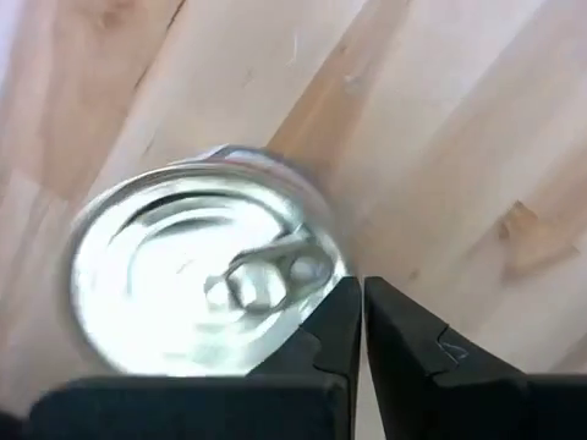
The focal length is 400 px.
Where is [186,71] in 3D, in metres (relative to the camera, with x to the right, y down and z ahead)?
(-0.036, -0.050, 0.136)

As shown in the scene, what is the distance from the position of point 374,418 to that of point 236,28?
18.2 centimetres

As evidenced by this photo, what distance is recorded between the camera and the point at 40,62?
0.138 m

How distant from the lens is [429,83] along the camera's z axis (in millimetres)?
133

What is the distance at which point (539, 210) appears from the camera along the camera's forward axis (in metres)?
0.149

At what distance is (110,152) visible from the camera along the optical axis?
0.486 feet

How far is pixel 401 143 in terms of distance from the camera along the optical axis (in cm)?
14.2

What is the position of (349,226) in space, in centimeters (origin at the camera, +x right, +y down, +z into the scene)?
(2.2, 0.3, 15.5)

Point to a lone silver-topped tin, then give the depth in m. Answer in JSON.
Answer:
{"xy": [195, 287], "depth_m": 0.146}

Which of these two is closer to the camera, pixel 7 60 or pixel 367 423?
pixel 7 60

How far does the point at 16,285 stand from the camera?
0.563 feet

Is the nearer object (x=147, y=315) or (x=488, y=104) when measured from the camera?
(x=488, y=104)

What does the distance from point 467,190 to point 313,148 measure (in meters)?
0.061

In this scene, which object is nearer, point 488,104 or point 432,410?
point 432,410

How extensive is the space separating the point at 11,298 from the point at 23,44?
0.337 feet

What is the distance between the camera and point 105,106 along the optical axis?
0.142 m

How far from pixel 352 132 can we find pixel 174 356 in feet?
0.362

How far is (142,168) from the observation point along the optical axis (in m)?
0.150
